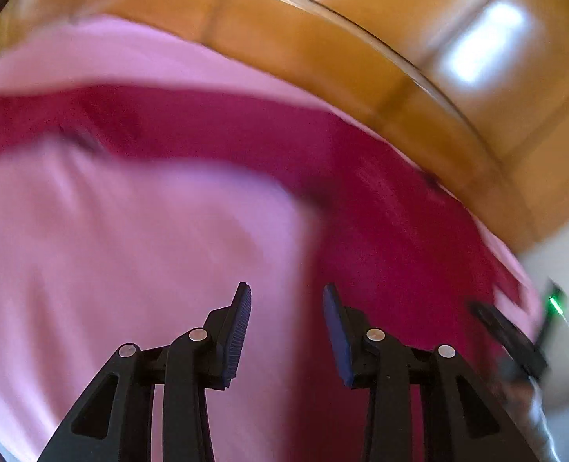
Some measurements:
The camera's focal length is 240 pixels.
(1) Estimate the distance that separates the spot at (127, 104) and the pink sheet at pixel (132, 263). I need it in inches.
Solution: 7.0
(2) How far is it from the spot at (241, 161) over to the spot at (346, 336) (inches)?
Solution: 7.4
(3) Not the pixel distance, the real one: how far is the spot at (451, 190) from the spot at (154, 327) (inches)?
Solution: 29.7
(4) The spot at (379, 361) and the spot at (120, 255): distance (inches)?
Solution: 6.2
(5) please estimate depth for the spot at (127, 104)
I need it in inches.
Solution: 7.5
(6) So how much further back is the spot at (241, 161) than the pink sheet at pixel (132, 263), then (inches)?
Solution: 3.4
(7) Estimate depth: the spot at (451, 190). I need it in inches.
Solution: 22.9
